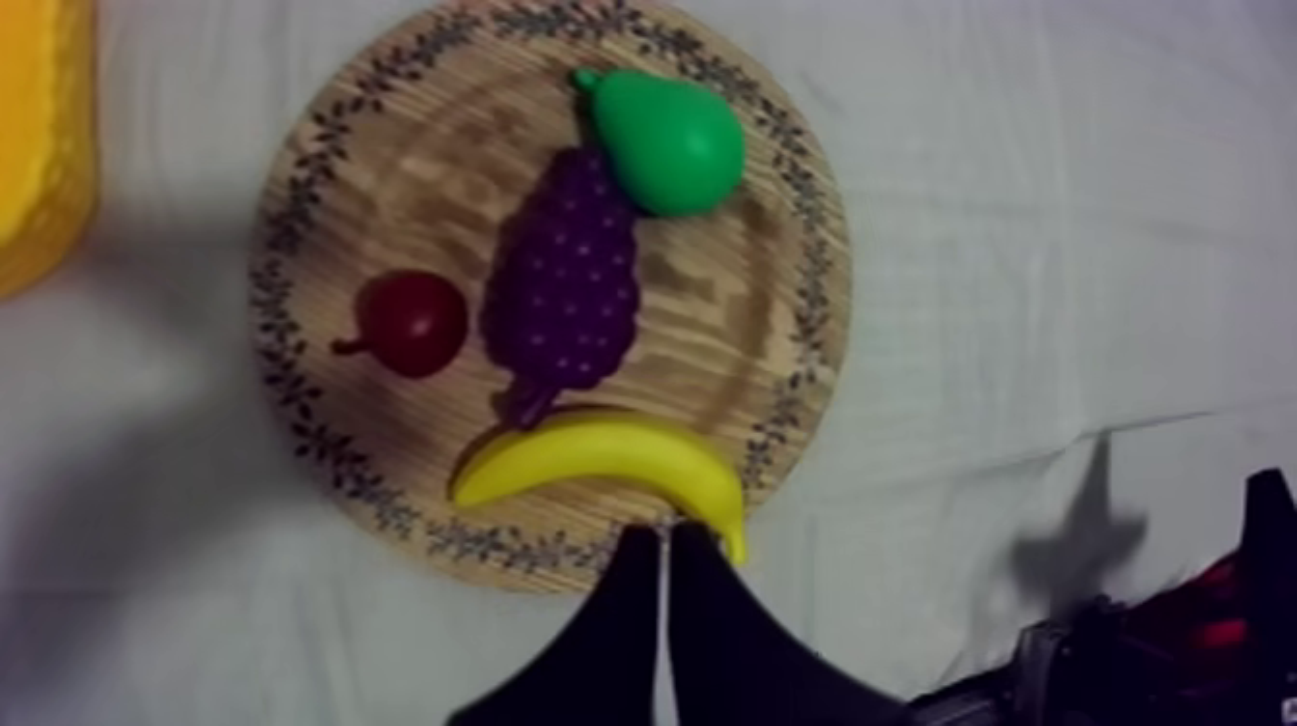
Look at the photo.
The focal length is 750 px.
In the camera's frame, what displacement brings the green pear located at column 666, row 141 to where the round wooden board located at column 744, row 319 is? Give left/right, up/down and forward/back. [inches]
1.7 inches right, 3.1 inches down and 2.9 inches forward

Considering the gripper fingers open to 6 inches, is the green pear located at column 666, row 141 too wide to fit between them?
no

